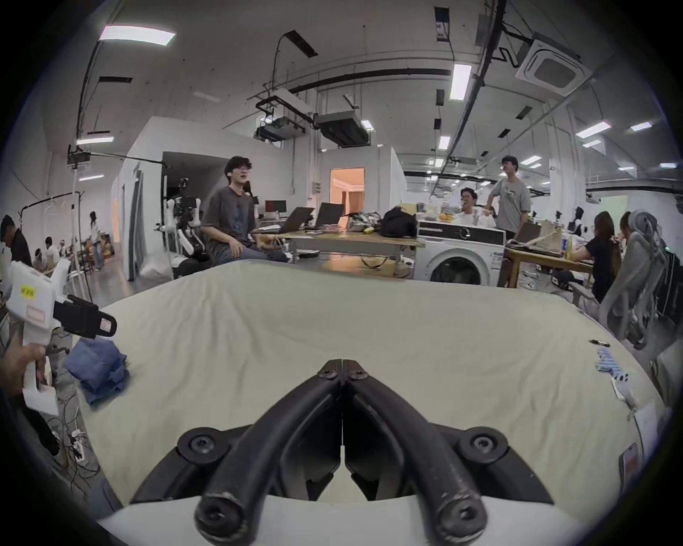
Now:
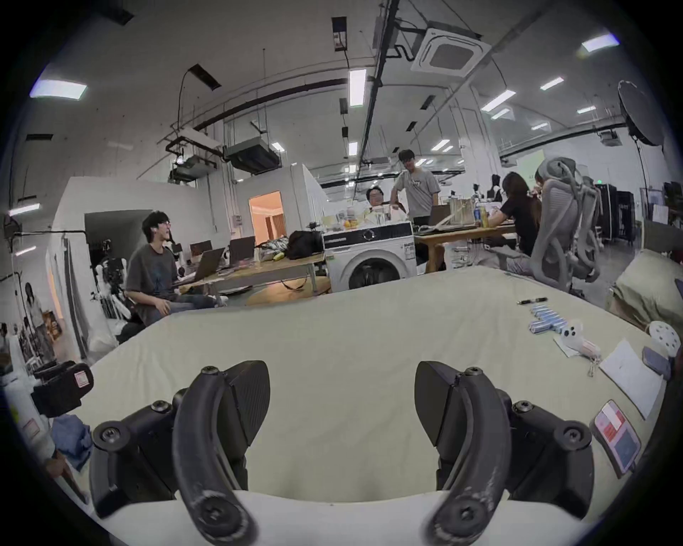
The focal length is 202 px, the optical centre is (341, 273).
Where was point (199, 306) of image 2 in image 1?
[274, 258]
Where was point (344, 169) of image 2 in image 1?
[429, 161]
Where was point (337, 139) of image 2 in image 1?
[428, 130]
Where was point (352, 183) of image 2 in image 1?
[435, 178]
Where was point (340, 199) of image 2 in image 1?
[418, 190]
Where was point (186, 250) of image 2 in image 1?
[261, 204]
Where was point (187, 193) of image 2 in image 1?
[271, 151]
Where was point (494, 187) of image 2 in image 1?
[576, 220]
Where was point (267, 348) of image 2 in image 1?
[364, 318]
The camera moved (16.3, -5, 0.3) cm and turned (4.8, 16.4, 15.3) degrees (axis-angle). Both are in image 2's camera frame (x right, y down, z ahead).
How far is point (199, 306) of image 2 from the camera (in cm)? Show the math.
Match in image 1: (274, 258)
Lens distortion: too large to triangulate
Estimated depth ≈ 136.6 cm
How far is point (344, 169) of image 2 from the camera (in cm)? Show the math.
Match in image 1: (429, 161)
Lens distortion: too large to triangulate
Estimated depth ≈ 807.2 cm
